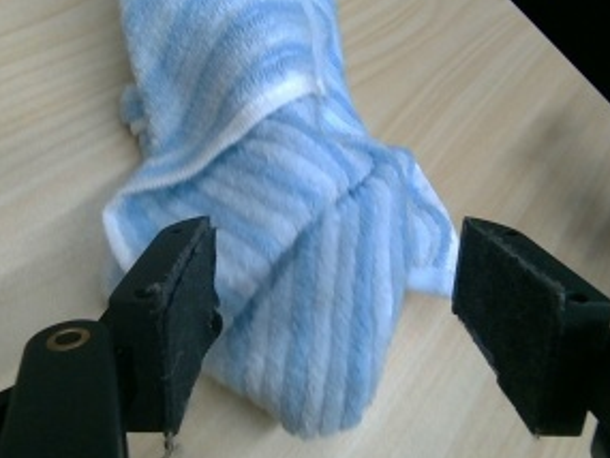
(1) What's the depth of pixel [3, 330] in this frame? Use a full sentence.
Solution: Pixel [3, 330] has a depth from the camera of 14.3 cm.
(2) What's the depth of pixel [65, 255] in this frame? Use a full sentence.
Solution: Pixel [65, 255] has a depth from the camera of 15.9 cm.
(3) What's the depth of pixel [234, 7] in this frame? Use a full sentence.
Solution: Pixel [234, 7] has a depth from the camera of 16.0 cm.
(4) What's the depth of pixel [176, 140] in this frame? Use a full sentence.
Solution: Pixel [176, 140] has a depth from the camera of 16.2 cm.
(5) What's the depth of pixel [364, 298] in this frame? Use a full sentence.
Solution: Pixel [364, 298] has a depth from the camera of 14.3 cm.
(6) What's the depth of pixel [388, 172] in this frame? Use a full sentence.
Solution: Pixel [388, 172] has a depth from the camera of 15.8 cm.
